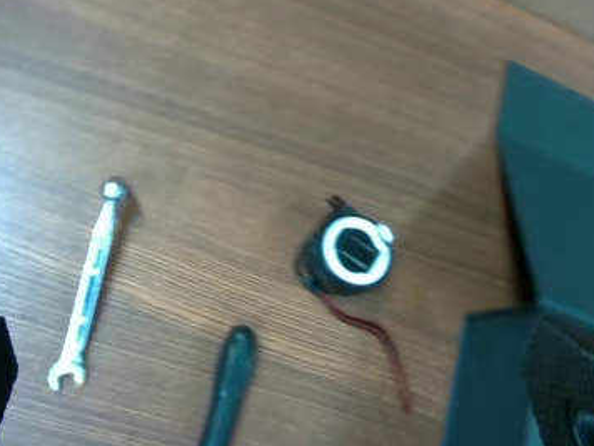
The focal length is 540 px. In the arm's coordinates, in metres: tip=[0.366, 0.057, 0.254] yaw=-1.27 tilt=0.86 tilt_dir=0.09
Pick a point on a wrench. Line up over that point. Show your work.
Wrench: at (69, 364)
Going straight down, the gripper lands at: (165, 356)
Error right in the image ~ -0.055 m
Error up in the image ~ -0.006 m
Image right, in the arm's axes = (cos(yaw), sin(yaw)) = (cos(-1.27), sin(-1.27)) = (0.296, -0.955)
Image up, in the arm's axes = (-sin(yaw), cos(yaw)) = (0.955, 0.296)
Move = error right * image right + error up * image up = -0.055 * (0.296, -0.955) + (-0.006) * (0.955, 0.296) = (-0.022, 0.051) m
New position = tip + move = (0.366, 0.057) + (-0.022, 0.051) = (0.344, 0.108) m
Length of the move = sqrt((-0.022)**2 + 0.051**2) = 0.056 m
Lined up to begin with (within 0.02 m)? 0.056 >= 0.02, so no
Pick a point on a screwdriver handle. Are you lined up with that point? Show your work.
Screwdriver handle: at (236, 364)
Going straight down, the gripper lands at: (165, 356)
Error right in the image ~ 0.042 m
Error up in the image ~ -0.005 m
Image right, in the arm's axes = (cos(yaw), sin(yaw)) = (cos(-1.27), sin(-1.27)) = (0.296, -0.955)
Image up, in the arm's axes = (-sin(yaw), cos(yaw)) = (0.955, 0.296)
Move = error right * image right + error up * image up = 0.042 * (0.296, -0.955) + (-0.005) * (0.955, 0.296) = (0.008, -0.042) m
New position = tip + move = (0.366, 0.057) + (0.008, -0.042) = (0.374, 0.015) m
Length of the move = sqrt(0.008**2 + (-0.042)**2) = 0.043 m
Lined up (within 0.02 m)? 0.043 >= 0.02, so no
